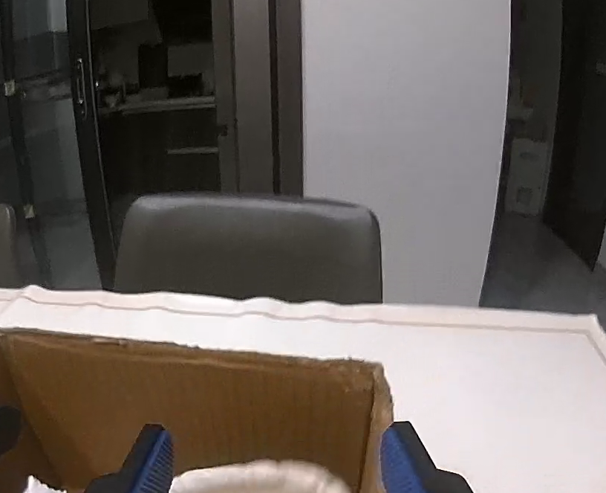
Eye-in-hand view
- Am I right that the point at [287, 421] is closer to the camera than the point at [327, 145], or not? Write 1 for yes and 0 for no.
- 1
- Give me the direct distance from the point at [327, 145] to the point at [287, 421]. Measure in m.
- 1.15 m
- What's the camera depth reading for the point at [503, 263] in m?
- 2.48 m
